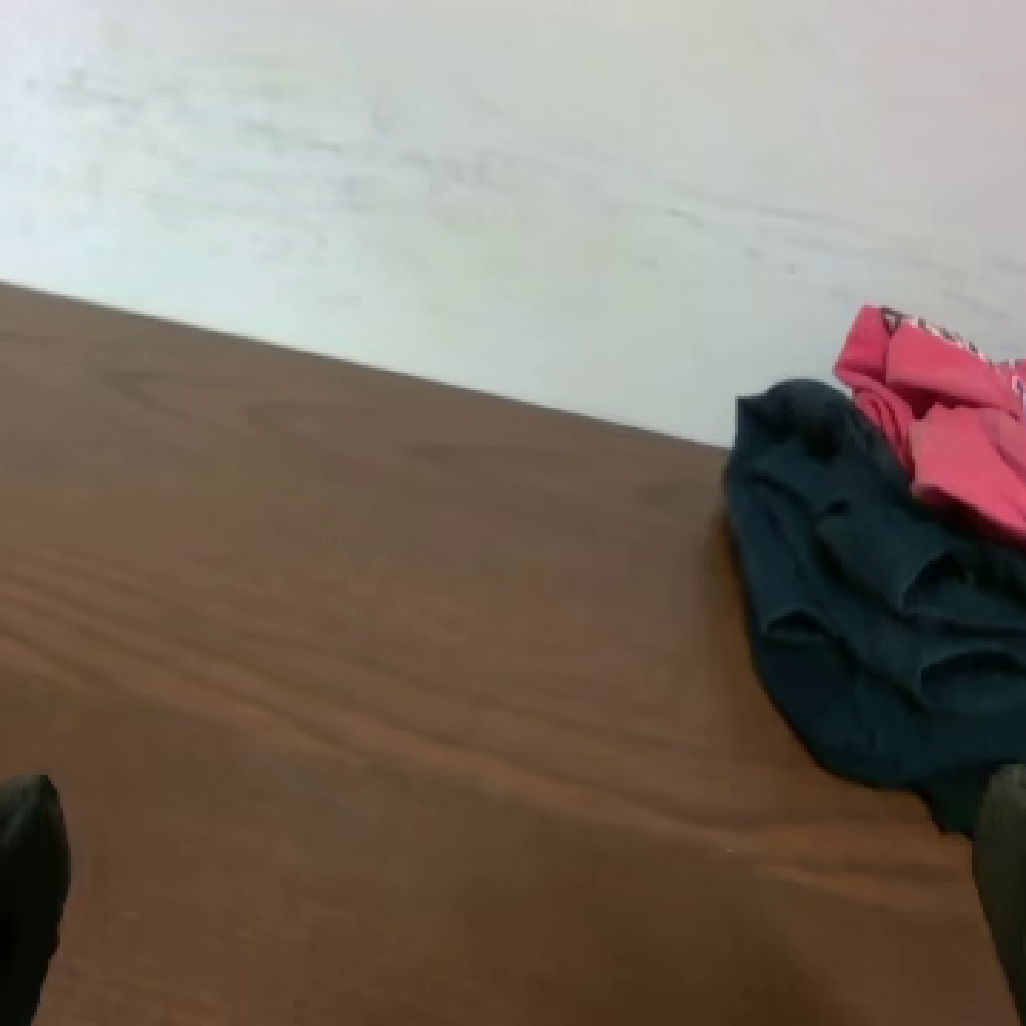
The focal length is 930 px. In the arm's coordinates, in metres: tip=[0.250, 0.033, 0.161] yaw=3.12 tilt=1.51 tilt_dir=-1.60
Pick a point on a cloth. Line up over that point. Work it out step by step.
Cloth: at (961, 656)
Going straight down, the gripper lands: below the image
Gap right in the image ≈ 0.178 m
Gap up in the image ≈ 0.207 m
Image right, in the arm's axes = (cos(yaw), sin(yaw)) = (cos(3.12), sin(3.12)) = (-1.000, 0.022)
Image up, in the arm's axes = (-sin(yaw), cos(yaw)) = (-0.022, -1.000)
Move = gap right × image right + gap up × image up = 0.178 × (-1.000, 0.022) + 0.207 × (-0.022, -1.000) = (-0.183, -0.203) m
New position = tip + move = (0.250, 0.033) + (-0.183, -0.203) = (0.067, -0.170) m
Distance to move = √((-0.183)² + (-0.203)²) = 0.273 m
Lined up before the move (within 0.02 m)? 0.273 ≥ 0.02, so no
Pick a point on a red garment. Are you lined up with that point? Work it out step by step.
Red garment: at (993, 426)
Going straight down, the gripper lands: below the image
Gap right in the image ≈ 0.198 m
Gap up in the image ≈ 0.279 m
Image right, in the arm's axes = (cos(yaw), sin(yaw)) = (cos(3.12), sin(3.12)) = (-1.000, 0.022)
Image up, in the arm's axes = (-sin(yaw), cos(yaw)) = (-0.022, -1.000)
Move = gap right × image right + gap up × image up = 0.198 × (-1.000, 0.022) + 0.279 × (-0.022, -1.000) = (-0.204, -0.275) m
New position = tip + move = (0.250, 0.033) + (-0.204, -0.275) = (0.046, -0.242) m
Distance to move = √((-0.204)² + (-0.275)²) = 0.342 m
Lined up (within 0.02 m)? 0.342 ≥ 0.02, so no
